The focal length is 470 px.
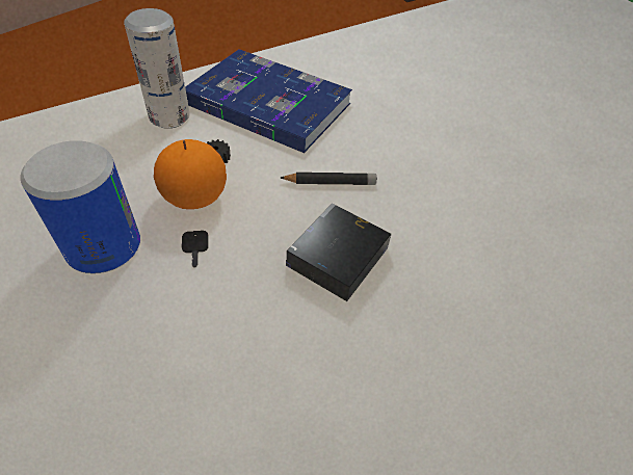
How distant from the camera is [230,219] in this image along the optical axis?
517mm

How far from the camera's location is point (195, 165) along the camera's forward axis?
0.475 meters

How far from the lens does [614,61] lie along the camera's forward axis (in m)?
0.800

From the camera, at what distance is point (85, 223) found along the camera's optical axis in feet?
1.334

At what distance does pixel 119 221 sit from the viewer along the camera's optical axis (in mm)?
433

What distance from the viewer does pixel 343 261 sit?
45.5cm

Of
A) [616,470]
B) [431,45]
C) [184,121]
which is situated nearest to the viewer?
[616,470]

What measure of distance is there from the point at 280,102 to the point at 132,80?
1.907m

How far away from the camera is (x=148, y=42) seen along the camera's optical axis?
20.57 inches

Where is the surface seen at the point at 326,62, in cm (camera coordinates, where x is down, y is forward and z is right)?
(-27.7, 74.5, 1.7)

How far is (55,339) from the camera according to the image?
0.414 metres

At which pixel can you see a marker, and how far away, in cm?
(333, 178), 55.3 cm

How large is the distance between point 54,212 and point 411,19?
28.37 inches

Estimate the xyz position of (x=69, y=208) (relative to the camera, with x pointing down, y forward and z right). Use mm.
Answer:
(-24, 389, -204)

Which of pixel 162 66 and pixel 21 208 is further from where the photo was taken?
pixel 162 66

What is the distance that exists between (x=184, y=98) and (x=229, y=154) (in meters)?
0.101

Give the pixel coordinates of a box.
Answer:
(338, 251)

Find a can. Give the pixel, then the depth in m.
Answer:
(158, 67), 0.546 m

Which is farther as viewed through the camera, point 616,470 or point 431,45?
point 431,45

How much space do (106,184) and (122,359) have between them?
0.495 feet

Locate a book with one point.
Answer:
(269, 99)
